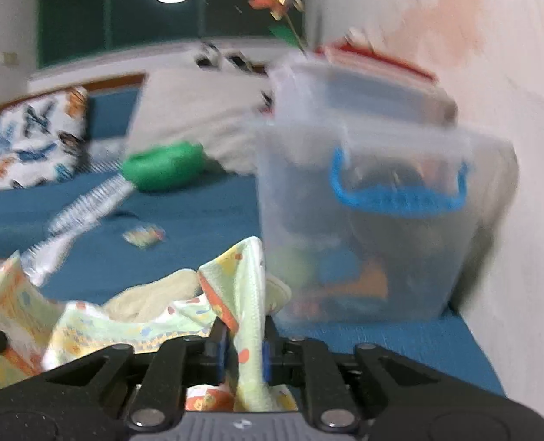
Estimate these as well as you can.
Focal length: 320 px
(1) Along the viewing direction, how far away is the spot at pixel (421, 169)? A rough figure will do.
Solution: Around 27cm.
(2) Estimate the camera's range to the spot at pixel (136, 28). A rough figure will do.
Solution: I'd say 184cm.
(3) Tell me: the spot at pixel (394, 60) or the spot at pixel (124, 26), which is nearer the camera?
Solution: It looks like the spot at pixel (394, 60) is nearer.
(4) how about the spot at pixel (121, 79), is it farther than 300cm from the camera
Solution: Nope
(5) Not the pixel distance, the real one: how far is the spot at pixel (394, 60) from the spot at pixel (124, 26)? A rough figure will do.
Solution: Best guess: 222cm.
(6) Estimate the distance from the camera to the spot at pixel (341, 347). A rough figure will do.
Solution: It's about 35cm away.
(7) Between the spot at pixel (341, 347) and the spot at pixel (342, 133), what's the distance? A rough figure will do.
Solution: About 24cm, straight-line.
